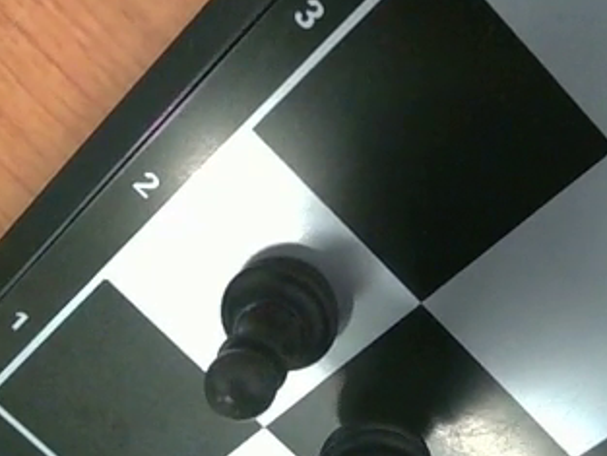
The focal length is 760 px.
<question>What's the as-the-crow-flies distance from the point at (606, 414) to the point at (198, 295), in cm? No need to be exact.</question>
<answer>About 6 centimeters, straight-line.</answer>
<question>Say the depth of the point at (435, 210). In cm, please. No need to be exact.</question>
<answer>About 9 centimeters.</answer>
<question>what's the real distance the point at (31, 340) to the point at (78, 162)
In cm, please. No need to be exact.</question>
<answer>roughly 3 centimeters</answer>
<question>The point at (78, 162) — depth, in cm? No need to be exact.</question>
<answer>Depth: 11 centimeters.</answer>
